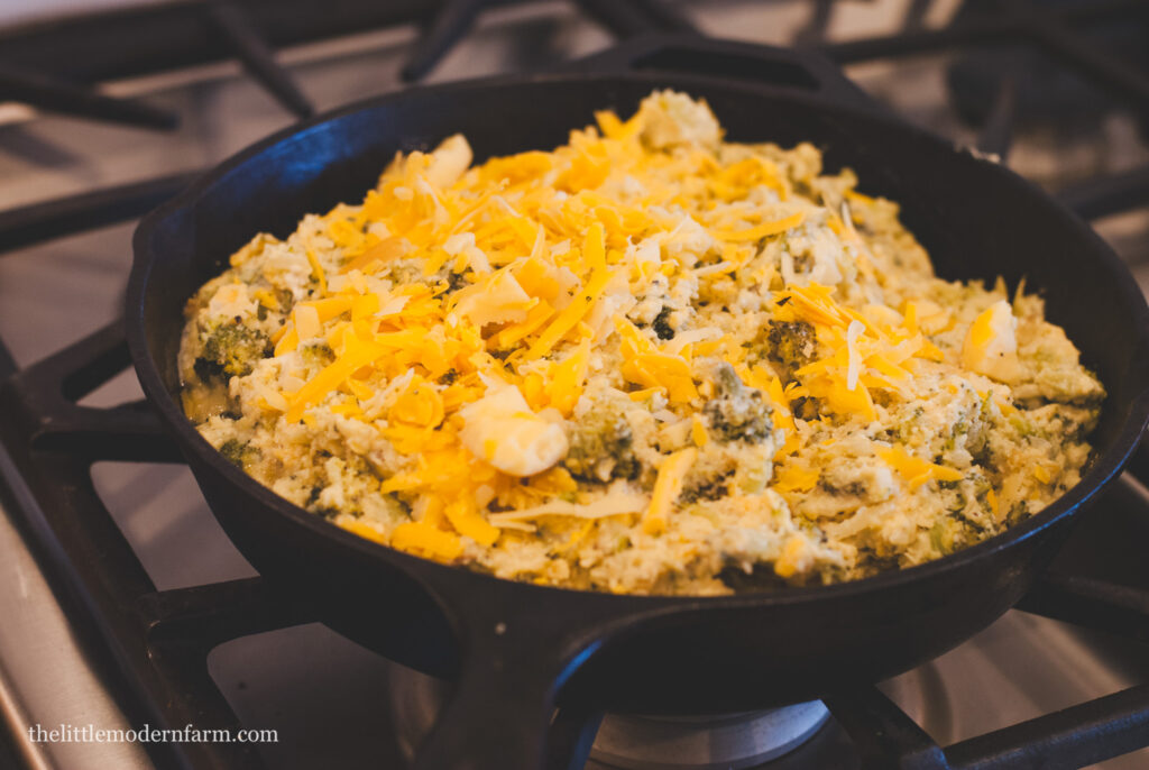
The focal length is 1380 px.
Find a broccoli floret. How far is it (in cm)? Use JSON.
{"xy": [601, 448], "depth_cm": 33.2}
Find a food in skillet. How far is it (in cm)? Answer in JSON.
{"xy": [635, 368], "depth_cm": 35.2}
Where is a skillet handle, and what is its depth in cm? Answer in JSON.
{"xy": [729, 65], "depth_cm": 51.8}
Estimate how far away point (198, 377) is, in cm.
38.4
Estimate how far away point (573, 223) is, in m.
0.389
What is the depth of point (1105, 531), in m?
0.432
